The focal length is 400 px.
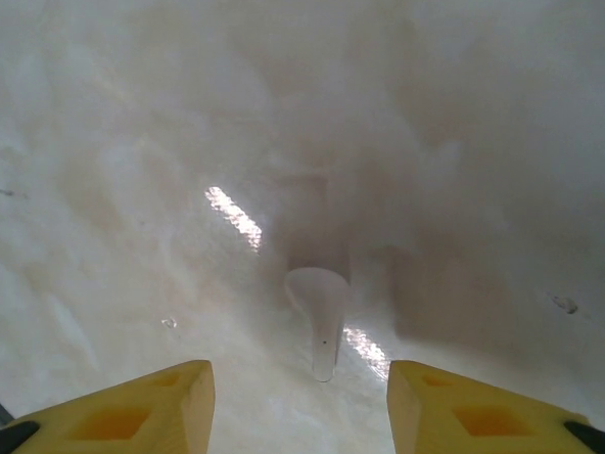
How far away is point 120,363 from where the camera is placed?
0.13 metres

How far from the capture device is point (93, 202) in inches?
4.68

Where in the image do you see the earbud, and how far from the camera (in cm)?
[318,314], 10.9 cm

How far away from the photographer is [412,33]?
3.42 inches

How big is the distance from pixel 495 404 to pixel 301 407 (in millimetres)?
63

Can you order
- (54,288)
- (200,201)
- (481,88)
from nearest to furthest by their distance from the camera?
(481,88) → (200,201) → (54,288)

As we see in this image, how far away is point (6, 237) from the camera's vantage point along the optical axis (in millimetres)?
131

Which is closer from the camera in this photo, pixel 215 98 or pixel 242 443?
pixel 215 98

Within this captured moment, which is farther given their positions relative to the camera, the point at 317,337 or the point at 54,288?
the point at 54,288

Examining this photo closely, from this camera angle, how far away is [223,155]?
0.10m

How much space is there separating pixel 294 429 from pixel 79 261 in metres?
0.09

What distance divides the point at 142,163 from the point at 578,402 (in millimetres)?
128

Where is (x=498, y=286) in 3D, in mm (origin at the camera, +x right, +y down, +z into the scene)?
(47, 14, 96)

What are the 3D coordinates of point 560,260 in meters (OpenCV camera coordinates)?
(0.058, 0.008, 0.091)

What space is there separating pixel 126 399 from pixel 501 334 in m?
0.09

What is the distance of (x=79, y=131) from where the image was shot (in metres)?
0.11

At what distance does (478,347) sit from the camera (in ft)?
0.33

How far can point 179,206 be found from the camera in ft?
0.37
